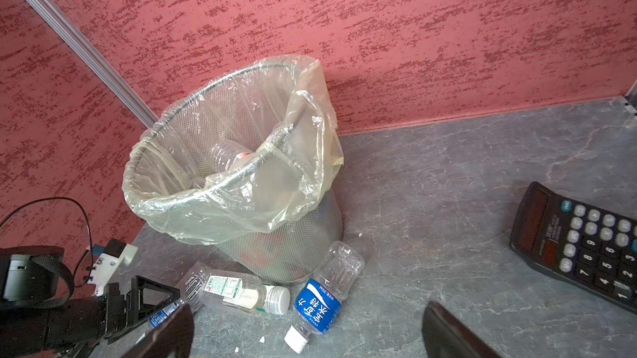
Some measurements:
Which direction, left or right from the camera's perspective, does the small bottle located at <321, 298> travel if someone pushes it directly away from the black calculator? left
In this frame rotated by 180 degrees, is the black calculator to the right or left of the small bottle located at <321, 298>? left
